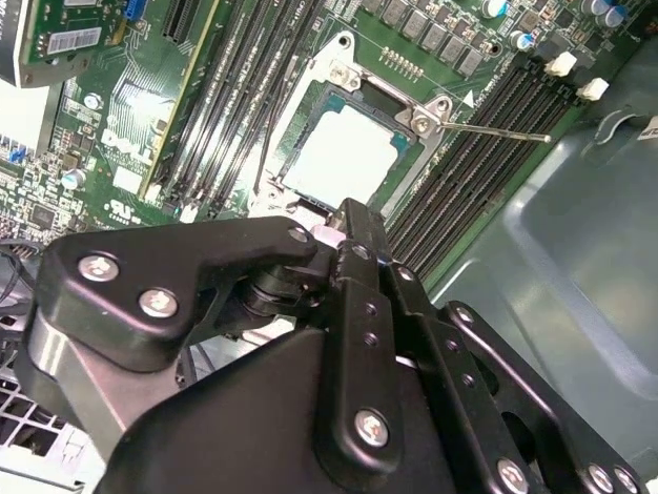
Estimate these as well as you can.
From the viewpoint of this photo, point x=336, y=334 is 8.1 cm away.
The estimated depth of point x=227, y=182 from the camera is 22.2 cm.
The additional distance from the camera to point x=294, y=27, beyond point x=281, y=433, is 12.3 cm.
